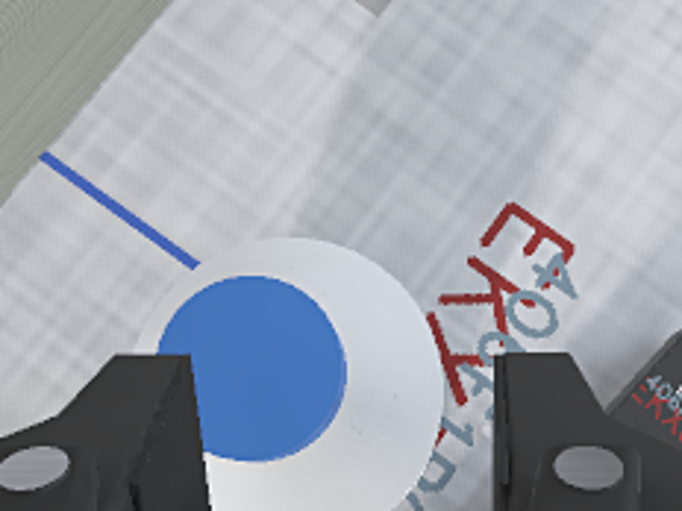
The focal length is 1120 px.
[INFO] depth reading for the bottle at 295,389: 18.2 centimeters
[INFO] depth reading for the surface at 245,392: 18.2 centimeters
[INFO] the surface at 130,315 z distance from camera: 35.7 centimeters
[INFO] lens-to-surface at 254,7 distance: 37.5 centimeters
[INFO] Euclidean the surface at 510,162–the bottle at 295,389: 19.4 centimeters
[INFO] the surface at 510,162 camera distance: 35.8 centimeters
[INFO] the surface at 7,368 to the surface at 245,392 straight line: 19.5 centimeters
